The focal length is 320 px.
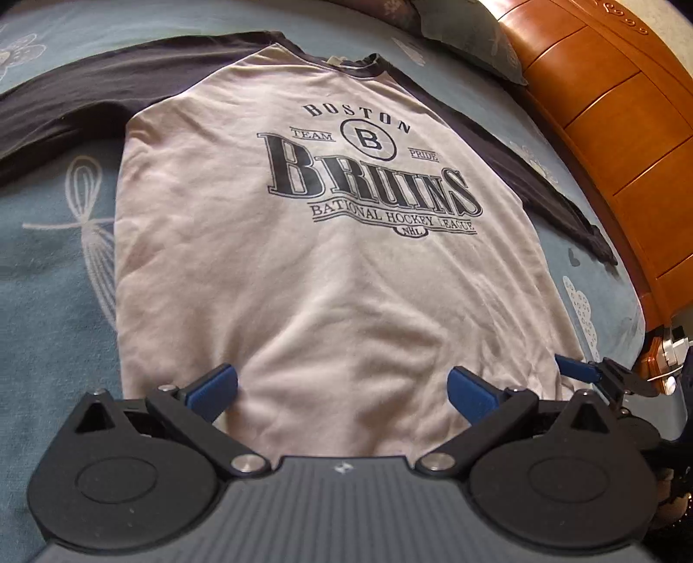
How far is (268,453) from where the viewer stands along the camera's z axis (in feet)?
0.446

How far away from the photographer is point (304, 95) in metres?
0.284

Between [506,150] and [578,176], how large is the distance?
0.487m

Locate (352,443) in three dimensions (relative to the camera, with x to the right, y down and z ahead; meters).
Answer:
(0.004, 0.076, 0.149)

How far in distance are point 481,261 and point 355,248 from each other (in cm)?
14.3

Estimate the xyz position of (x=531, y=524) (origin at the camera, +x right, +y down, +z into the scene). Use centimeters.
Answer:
(3.2, 4.0, 3.7)

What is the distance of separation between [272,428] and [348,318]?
73 millimetres

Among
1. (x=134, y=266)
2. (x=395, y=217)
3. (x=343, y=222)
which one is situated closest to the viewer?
(x=134, y=266)

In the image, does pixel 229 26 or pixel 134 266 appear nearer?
pixel 134 266

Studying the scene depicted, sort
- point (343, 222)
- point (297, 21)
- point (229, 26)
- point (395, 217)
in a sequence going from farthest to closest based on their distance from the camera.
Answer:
point (297, 21)
point (229, 26)
point (395, 217)
point (343, 222)

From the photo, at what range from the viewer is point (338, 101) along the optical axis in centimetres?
30.4

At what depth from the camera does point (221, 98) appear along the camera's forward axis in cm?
23.1

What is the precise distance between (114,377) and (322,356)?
108 mm

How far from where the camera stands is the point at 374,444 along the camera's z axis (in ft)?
0.518

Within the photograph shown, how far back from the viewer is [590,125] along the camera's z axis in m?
0.650

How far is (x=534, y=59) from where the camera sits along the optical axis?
737 millimetres

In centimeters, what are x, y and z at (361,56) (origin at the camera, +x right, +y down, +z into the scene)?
(2.7, -36.7, 40.8)

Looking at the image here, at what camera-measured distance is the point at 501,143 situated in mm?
465

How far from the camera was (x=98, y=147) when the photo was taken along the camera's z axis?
158 millimetres

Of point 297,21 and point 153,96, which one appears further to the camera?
point 297,21

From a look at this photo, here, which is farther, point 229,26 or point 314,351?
point 229,26

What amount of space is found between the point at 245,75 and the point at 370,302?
26.5 cm

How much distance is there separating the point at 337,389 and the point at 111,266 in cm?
13.6
